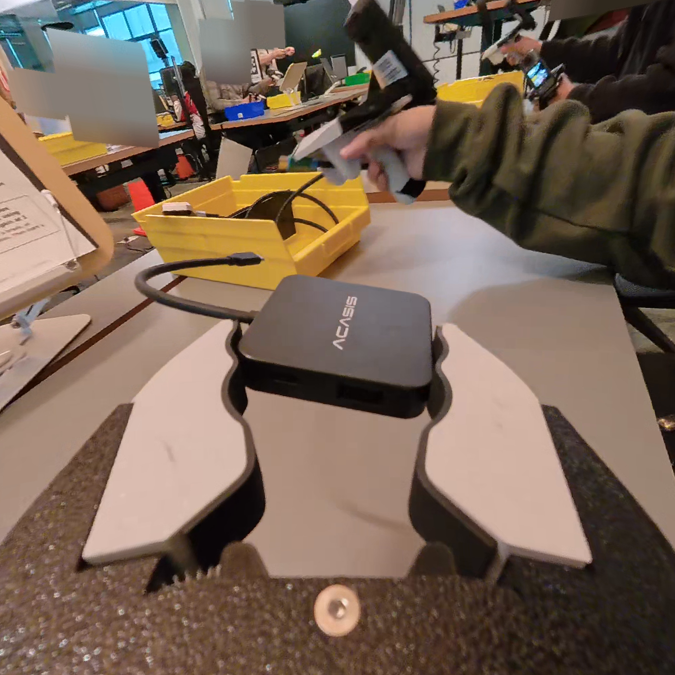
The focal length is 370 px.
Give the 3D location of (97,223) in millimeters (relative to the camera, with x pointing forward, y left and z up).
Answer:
(464, 292, 138)

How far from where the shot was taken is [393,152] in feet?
1.41

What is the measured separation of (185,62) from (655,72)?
3.91 m

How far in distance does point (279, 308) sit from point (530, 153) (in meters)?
0.36

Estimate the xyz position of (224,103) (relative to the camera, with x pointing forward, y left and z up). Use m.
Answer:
(3.452, 1.006, 2.083)

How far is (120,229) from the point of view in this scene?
12.242 feet

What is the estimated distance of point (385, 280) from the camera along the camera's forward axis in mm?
496

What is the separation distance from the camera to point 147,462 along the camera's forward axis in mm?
73

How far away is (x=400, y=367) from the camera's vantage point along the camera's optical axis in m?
0.11

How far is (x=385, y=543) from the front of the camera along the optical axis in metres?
0.22

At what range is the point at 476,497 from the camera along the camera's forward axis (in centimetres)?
6.6

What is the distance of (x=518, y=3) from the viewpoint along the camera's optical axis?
2.18 m

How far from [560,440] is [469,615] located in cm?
4.6

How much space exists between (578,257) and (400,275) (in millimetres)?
201
